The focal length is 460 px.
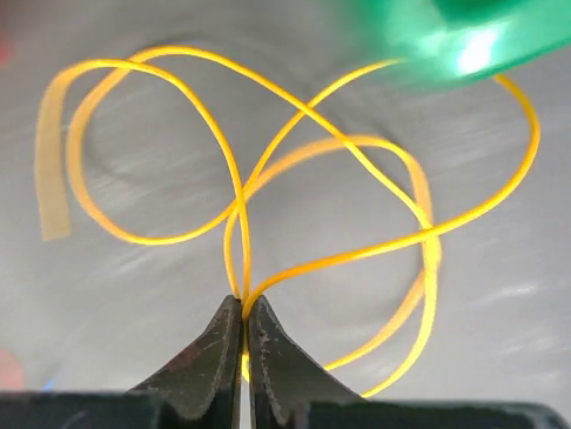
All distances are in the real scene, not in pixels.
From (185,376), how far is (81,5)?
124 mm

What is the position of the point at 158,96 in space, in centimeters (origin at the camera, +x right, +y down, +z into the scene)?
(-4.4, -4.0, 15.8)

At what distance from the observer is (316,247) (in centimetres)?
18.3

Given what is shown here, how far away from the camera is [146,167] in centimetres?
17.1

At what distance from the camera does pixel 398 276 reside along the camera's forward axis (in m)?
0.187

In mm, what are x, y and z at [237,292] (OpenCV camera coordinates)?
(-20, 33, 195)

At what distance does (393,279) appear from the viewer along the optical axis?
0.188m

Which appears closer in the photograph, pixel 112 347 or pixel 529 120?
pixel 529 120

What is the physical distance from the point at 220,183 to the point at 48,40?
7.4 centimetres

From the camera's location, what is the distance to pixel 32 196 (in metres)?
0.181

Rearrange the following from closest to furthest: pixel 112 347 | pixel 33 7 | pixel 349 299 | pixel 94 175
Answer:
pixel 33 7 < pixel 94 175 < pixel 349 299 < pixel 112 347

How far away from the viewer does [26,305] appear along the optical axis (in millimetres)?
211

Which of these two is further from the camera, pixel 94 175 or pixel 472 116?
pixel 94 175

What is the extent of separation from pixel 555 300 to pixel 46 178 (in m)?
0.208

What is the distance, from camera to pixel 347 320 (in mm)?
200

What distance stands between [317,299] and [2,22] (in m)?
0.153

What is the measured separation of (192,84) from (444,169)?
9.1 cm

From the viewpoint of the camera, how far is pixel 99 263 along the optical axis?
0.640ft

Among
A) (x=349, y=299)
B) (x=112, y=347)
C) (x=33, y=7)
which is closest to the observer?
(x=33, y=7)

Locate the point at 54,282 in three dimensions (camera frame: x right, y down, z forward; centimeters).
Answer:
(-10.6, 3.1, 20.2)

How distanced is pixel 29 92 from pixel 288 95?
0.301 ft

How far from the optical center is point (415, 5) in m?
0.138
